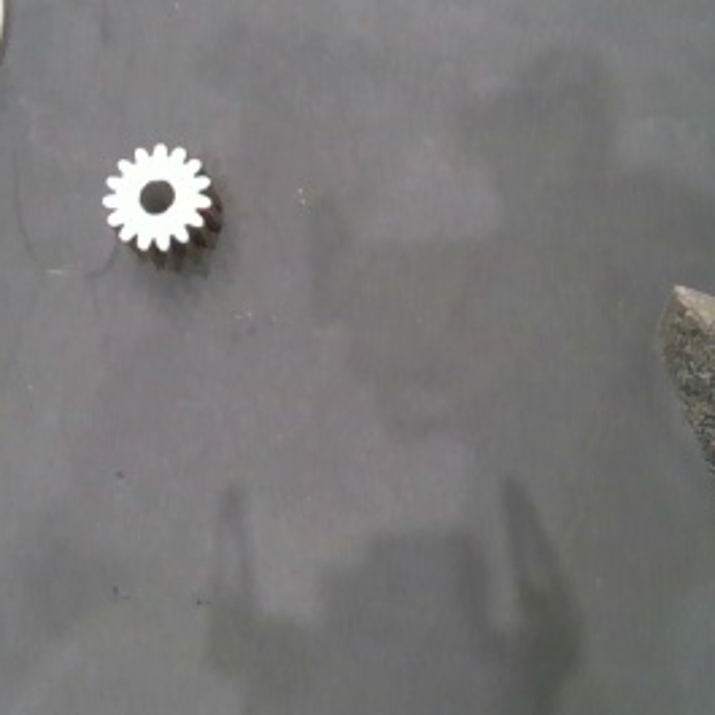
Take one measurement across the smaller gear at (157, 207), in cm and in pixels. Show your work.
Actual size ≈ 4.0 cm
Endpoints: (116, 230), (209, 180)
Size in the image = √((209 - 116)² + (230 - 180)²) = 106 px
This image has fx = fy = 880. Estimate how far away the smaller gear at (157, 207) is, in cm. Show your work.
Distance from the camera = focal length × actual size / size in the image = 880 × 4.0 / 106 = 33.2 cm
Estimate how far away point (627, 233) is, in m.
0.327
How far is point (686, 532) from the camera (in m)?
0.306
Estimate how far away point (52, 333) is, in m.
0.359
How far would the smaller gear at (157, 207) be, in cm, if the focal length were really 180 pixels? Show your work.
Distance from the camera = focal length × actual size / size in the image = 180 × 4.0 / 106 = 6.8 cm
